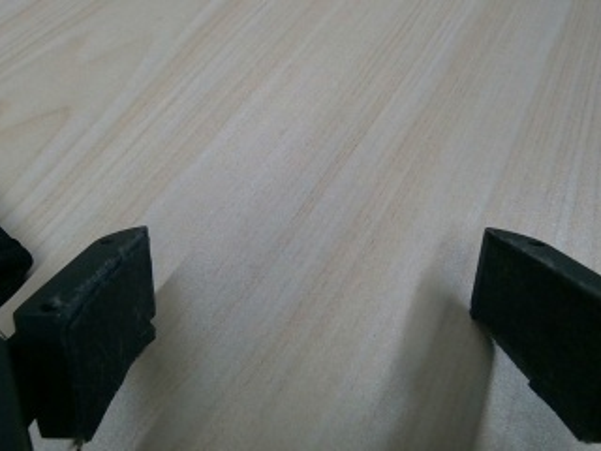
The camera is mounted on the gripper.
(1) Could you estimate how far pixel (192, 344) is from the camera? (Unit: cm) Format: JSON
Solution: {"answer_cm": 9.9}
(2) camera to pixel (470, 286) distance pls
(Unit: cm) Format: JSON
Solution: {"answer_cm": 11.1}
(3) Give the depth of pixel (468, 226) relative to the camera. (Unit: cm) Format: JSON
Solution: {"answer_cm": 11.9}
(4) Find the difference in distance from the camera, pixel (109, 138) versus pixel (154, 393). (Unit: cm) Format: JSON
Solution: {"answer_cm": 3.3}
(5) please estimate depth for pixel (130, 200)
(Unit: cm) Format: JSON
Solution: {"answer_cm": 11.7}
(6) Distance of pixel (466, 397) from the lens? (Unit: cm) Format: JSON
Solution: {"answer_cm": 9.8}
